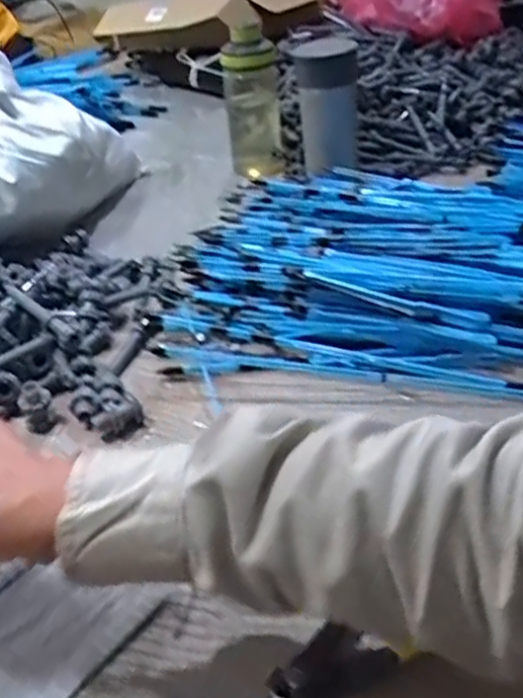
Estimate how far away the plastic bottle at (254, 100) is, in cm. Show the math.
Edge pixels: (247, 24), (254, 178)
Physical size ≈ 19.7 cm
Apparent size = √((254 − 247)² + (178 − 24)²) = 154 px
Focal length ≈ 690 px
Depth = focal length × physical size / apparent size = 690 × 19.7 / 154 = 88.3 cm
